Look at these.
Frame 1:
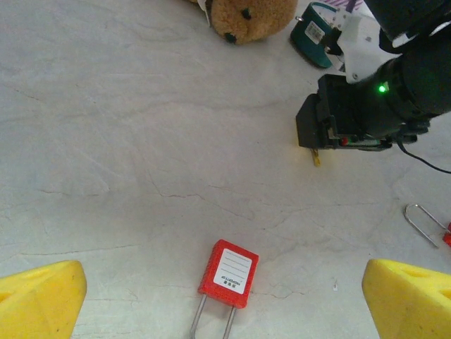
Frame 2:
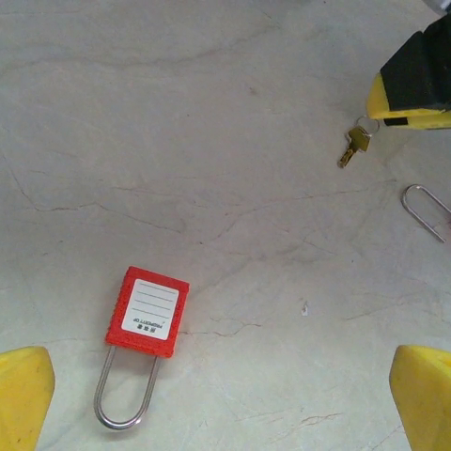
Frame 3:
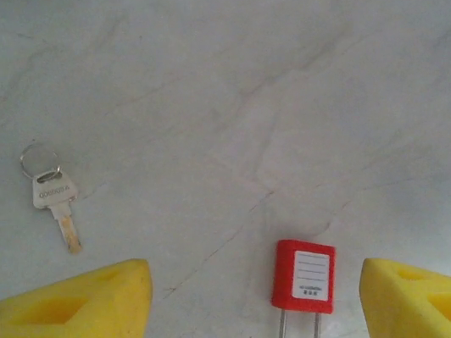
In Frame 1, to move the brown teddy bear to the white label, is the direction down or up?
down
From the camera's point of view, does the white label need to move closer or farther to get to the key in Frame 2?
farther
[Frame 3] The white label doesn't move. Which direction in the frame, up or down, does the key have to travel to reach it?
down
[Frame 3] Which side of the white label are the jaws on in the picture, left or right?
left
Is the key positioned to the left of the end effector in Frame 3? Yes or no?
yes
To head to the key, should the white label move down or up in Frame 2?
up
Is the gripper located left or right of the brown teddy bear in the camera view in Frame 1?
left
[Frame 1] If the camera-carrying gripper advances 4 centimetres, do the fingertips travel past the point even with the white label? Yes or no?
no
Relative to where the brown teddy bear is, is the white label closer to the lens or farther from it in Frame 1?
closer
